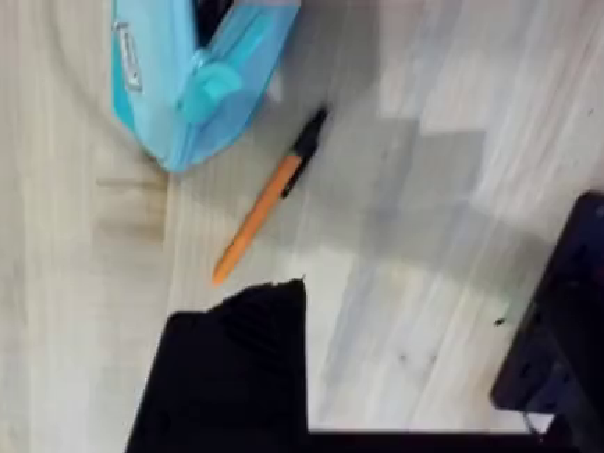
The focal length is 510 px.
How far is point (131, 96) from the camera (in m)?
0.276
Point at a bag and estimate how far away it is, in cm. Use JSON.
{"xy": [195, 53], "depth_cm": 21.2}
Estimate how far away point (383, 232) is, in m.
0.366
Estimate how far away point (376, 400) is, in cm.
43.5
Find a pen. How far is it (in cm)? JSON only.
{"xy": [281, 181], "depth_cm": 33.4}
